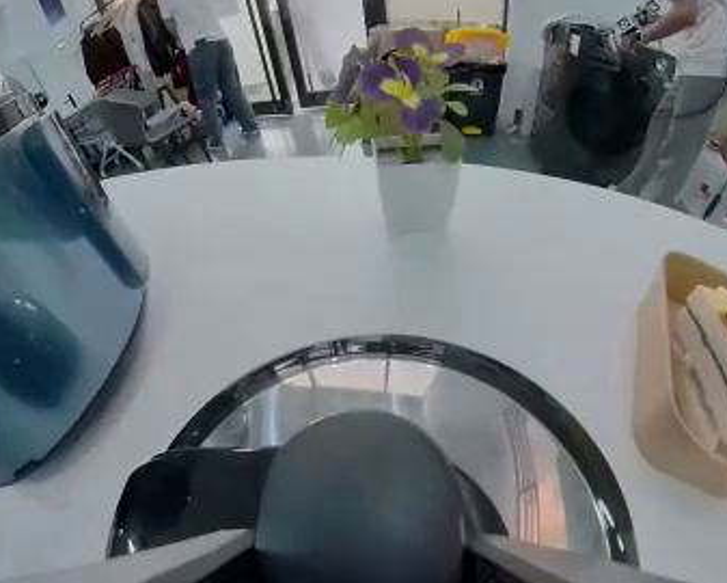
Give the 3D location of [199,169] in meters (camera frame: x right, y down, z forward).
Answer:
(-0.266, -0.212, 0.518)

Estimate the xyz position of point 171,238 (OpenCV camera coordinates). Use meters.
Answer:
(-0.230, -0.073, 0.372)

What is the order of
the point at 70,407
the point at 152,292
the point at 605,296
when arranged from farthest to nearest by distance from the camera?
the point at 152,292 → the point at 605,296 → the point at 70,407

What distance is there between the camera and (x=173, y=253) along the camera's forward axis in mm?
346

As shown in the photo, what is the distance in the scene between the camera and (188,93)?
262.5 cm

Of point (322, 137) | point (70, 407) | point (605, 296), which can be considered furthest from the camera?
point (322, 137)

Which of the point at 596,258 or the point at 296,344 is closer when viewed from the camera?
the point at 296,344

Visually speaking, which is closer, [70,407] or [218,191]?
[70,407]

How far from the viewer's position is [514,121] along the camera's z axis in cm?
242.0

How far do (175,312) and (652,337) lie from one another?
15.55 inches

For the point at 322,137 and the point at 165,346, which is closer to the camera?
the point at 165,346

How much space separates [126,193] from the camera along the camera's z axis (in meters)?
0.512

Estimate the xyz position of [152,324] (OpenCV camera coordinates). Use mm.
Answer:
(-191, 22, 266)

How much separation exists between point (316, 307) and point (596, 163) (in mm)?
2139

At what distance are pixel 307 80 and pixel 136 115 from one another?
164.5 centimetres

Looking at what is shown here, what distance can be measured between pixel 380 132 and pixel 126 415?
0.289 m

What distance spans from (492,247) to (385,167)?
11.7 cm

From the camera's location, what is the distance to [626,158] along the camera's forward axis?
5.269ft

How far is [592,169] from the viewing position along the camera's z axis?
1.729 metres

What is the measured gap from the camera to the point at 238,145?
270.4cm

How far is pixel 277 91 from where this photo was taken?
298.9cm

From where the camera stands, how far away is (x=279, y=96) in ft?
9.912

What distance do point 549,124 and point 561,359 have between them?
6.731 ft
